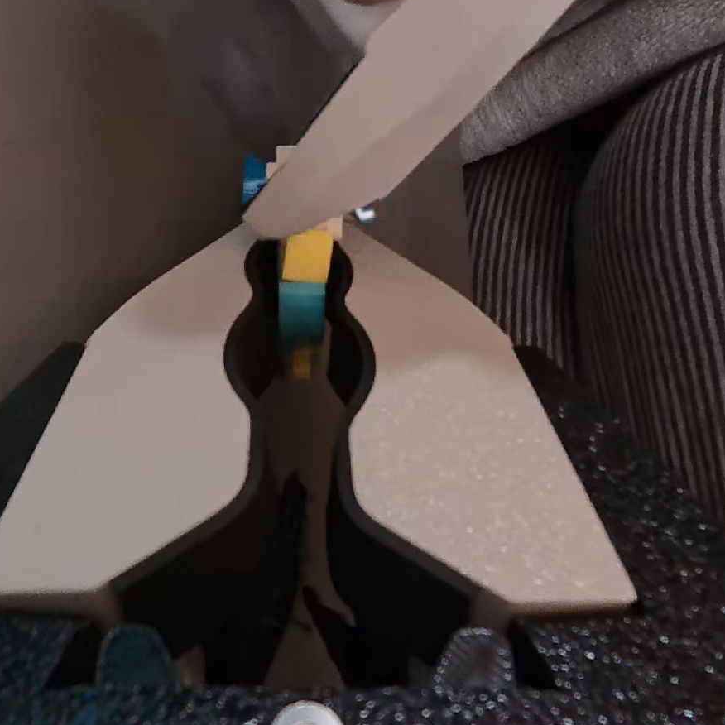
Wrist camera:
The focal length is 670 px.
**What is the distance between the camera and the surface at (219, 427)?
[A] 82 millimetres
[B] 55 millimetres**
A

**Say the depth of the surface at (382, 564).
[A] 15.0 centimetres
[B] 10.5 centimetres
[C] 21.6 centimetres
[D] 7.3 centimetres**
D

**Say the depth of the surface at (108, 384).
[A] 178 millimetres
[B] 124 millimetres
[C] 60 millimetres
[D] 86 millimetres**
D

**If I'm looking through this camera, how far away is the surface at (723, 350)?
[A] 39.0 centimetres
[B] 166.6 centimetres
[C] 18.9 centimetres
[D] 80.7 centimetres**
C

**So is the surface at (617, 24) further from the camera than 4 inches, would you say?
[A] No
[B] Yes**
B

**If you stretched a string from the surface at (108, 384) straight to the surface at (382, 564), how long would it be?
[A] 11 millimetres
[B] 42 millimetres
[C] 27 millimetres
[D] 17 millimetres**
B

